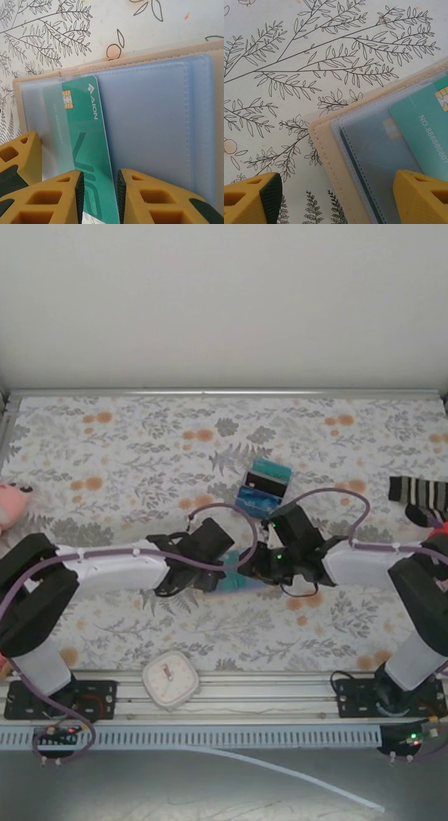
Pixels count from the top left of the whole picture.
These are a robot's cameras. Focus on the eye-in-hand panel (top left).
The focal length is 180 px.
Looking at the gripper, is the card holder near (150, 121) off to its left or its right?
From what I can see, right.
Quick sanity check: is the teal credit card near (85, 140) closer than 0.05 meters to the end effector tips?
Yep.
